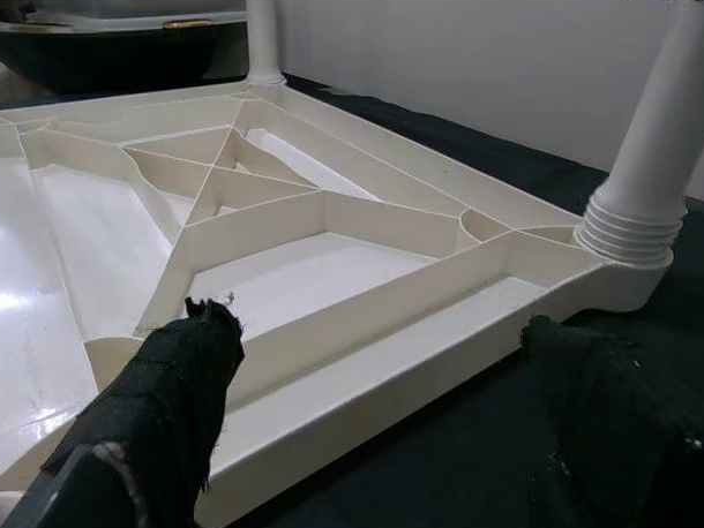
Prompt: how far is it the surface at 374,402 to the surface at 21,401
A) 12 inches
B) 3 inches
C) 6 inches
Response: C) 6 inches

Prompt: how far is it the surface at 127,242 to the surface at 629,264
A) 37 inches
B) 66 inches
C) 12 inches
D) 21 inches
Response: C) 12 inches

Prompt: how far is it the surface at 297,259 to the surface at 304,492
A) 3 inches
B) 6 inches
C) 2 inches
Response: B) 6 inches

